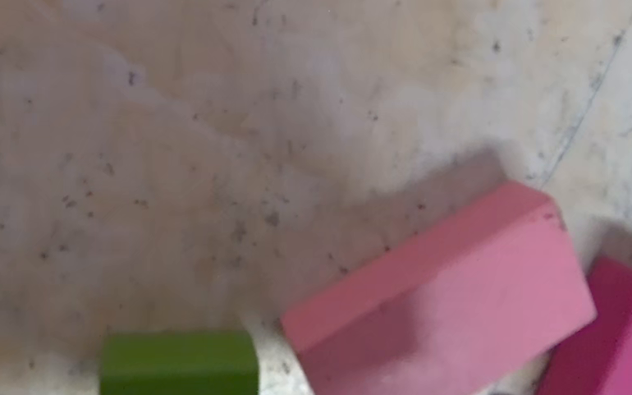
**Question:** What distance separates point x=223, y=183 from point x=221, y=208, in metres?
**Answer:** 0.005

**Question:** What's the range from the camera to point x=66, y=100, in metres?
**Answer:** 0.101

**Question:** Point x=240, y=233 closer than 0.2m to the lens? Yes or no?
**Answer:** Yes

